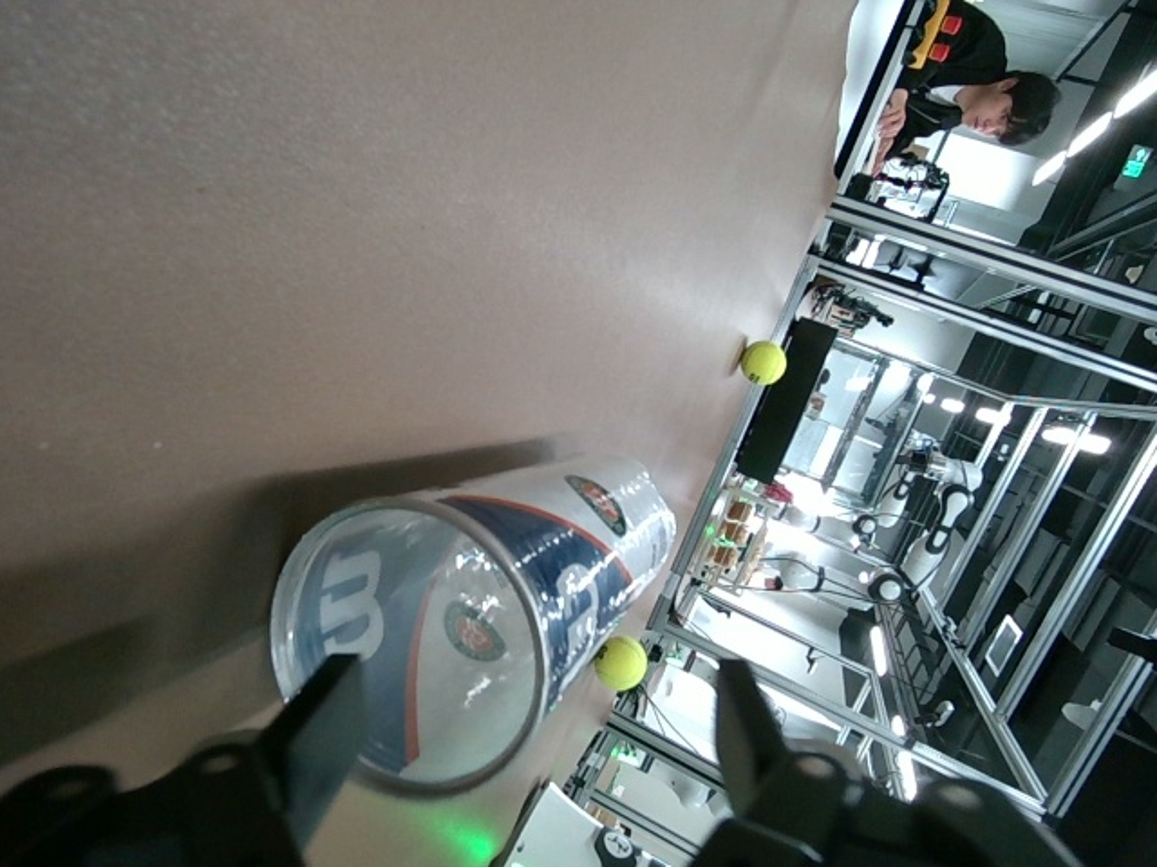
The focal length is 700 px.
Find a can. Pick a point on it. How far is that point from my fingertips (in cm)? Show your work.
Where the fingertips would meet: at (540, 705), depth ≈ 16.4 cm
Can: at (476, 595), depth ≈ 19.6 cm
Forward = object depth - fingertip depth = 19.6 - 16.4 = 3.2 cm
Right of the fingertips ≈ -2.0 cm
Down from the fingertips ≈ -1.9 cm
Total distance = sqrt(forward^2 + right^2 + down^2) = sqrt(3.2^2 + (-2.0)^2 + (-1.9)^2) = 4.2 cm
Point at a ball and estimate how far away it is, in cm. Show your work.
Pixel: (620, 660)
Opposite edges: (603, 682), (641, 643)
Apparent size = sqrt((641 - 603)^2 + (682 - 643)^2) = 54 px
Physical size ≈ 6.9 cm
Distance = focal length * physical size / apparent size = 700 * 6.9 / 54 = 89.4 cm
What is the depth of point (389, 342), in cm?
17.7
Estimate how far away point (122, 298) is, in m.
0.105
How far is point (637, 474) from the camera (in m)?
0.317
